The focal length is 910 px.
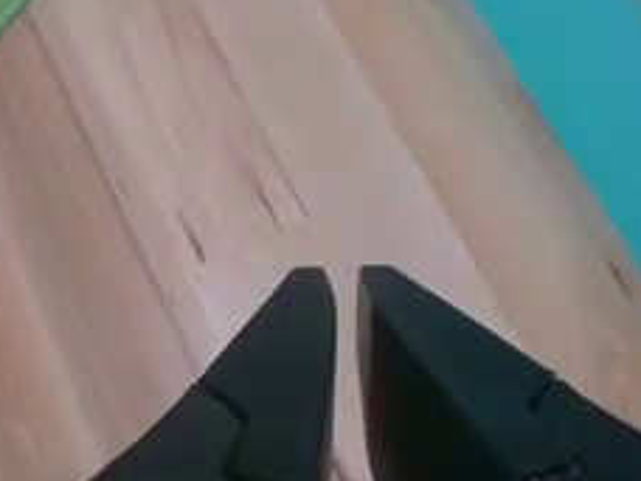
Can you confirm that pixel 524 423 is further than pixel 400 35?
No

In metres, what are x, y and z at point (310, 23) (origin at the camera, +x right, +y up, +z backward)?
(-0.004, 0.077, -0.320)

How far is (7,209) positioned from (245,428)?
8.70 inches

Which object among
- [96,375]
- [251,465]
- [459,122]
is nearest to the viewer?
[251,465]

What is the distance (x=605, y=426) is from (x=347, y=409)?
3.4 centimetres

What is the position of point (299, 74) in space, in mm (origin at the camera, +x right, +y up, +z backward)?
(-8, 57, -312)

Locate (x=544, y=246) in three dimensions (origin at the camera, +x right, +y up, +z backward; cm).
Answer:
(7.4, -0.1, -31.5)

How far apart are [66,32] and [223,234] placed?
8.6cm

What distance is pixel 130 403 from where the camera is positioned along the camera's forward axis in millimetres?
261

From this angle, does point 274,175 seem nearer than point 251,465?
No

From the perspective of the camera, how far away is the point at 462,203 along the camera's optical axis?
0.31 meters

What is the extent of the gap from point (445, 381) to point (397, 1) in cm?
27.6

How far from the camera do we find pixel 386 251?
0.30m

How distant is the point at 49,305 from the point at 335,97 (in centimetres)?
11.9

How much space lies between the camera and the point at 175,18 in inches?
12.03

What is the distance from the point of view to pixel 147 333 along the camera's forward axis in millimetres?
268

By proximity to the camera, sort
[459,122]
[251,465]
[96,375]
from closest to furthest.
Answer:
[251,465], [96,375], [459,122]

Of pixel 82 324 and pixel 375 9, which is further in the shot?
pixel 375 9

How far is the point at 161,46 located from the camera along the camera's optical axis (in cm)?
30.0

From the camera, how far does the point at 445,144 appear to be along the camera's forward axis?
0.32 meters

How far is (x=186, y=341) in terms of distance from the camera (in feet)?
0.89

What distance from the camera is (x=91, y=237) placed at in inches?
10.75

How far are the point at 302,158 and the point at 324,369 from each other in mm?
226
